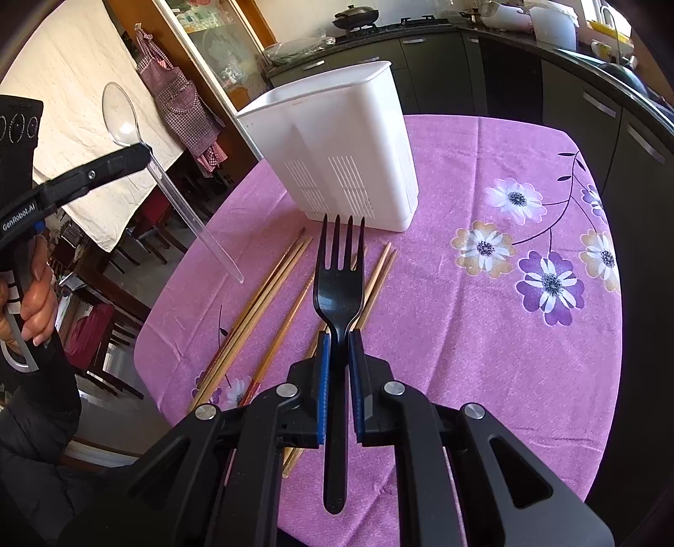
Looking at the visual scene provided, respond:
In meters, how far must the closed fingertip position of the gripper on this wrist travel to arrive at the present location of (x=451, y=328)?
0.11

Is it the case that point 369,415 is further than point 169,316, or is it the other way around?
point 169,316

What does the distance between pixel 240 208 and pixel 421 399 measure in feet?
1.37

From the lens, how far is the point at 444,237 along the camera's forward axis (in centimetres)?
23.4

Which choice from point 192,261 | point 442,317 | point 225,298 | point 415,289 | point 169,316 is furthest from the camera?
point 192,261

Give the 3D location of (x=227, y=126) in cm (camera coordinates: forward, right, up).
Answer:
(112.1, -57.0, 80.0)

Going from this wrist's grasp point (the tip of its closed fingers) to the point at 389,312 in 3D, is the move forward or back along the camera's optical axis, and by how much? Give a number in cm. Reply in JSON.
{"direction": "forward", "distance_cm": 8.6}

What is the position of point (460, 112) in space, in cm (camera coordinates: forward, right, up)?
(137.9, 87.2, 114.5)

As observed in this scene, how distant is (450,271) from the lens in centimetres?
21.3

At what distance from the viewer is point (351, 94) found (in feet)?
0.45

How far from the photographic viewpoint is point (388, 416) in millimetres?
72

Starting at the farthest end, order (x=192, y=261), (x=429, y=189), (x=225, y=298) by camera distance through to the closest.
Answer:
(x=192, y=261), (x=225, y=298), (x=429, y=189)

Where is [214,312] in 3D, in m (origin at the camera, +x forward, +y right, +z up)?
(0.297, -0.150, -0.043)

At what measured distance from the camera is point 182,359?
0.28 metres

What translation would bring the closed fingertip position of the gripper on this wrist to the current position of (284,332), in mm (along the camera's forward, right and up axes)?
(113, -49, -16)

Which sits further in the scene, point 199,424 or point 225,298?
point 225,298

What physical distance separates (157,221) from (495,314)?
1.95 metres

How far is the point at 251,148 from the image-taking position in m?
1.22

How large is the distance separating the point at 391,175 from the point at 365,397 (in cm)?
17.3

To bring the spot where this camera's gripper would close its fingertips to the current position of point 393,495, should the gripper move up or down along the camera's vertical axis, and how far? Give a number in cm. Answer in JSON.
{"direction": "down", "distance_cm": 11.7}

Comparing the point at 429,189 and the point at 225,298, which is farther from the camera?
the point at 225,298

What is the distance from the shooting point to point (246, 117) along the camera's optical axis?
0.19m

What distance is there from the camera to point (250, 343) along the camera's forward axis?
0.25m

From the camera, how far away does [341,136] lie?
6.97 inches

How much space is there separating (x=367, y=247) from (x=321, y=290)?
140 millimetres

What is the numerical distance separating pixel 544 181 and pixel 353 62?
5.157 ft

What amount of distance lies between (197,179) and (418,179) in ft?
8.00
